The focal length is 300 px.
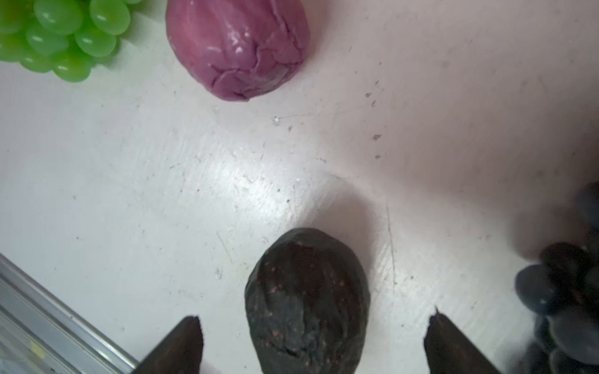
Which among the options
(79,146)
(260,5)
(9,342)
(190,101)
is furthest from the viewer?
(9,342)

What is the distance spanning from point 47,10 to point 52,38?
0.015 meters

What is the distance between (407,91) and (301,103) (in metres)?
0.056

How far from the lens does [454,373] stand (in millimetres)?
85

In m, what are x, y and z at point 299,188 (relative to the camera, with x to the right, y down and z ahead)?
(0.001, 0.000, 0.175)

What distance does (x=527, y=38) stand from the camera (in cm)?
12.3

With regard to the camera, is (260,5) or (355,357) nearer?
(260,5)

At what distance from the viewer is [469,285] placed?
0.158m

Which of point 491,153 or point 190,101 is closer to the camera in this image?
point 491,153

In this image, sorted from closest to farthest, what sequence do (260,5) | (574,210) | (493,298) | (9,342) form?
(260,5) → (574,210) → (493,298) → (9,342)

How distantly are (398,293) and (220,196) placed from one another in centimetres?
11.8

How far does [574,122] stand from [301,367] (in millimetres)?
158

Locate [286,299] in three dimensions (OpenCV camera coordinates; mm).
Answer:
(-5, 44, 134)

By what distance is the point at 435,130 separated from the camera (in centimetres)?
14.5

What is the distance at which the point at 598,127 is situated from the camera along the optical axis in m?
0.123

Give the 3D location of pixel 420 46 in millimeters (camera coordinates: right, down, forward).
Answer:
(58, -63, 137)

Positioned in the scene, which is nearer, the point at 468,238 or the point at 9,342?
the point at 468,238

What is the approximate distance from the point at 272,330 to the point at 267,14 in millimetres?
123

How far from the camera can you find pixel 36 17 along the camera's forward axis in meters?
0.152

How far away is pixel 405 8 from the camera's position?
13.5 cm

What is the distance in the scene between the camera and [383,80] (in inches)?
5.77

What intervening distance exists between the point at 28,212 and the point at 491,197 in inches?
12.77

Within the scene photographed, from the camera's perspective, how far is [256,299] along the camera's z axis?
140 millimetres
